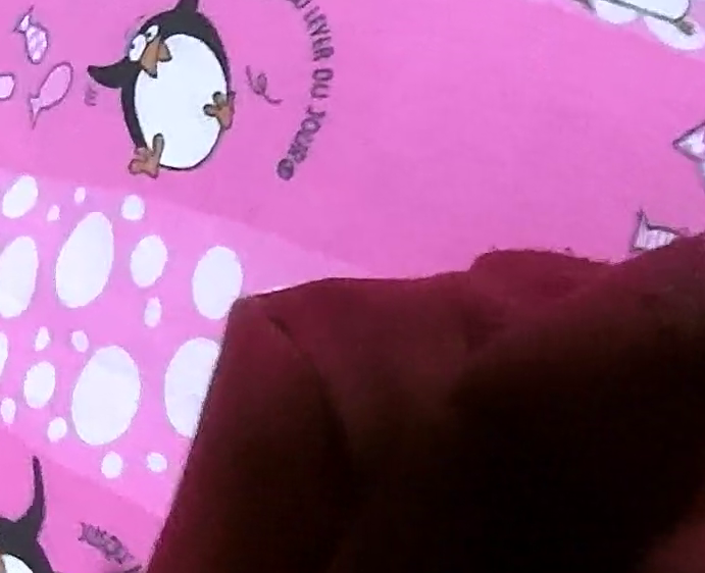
Quick check: how far is the surface at (205, 288) from the surface at (41, 567)? Report lengths in millimeters. -> 77 millimeters
dist the surface at (336, 159) to the surface at (130, 490)? Report lengths in millimeters. -> 87 millimeters
If I'm looking through this camera, how far away is the surface at (130, 490)? Report lengths in millimeters. -> 131 millimeters
Give me the direct distance from the surface at (231, 199) to the surface at (70, 374). Report lengths in millimeters. -> 59 millimeters
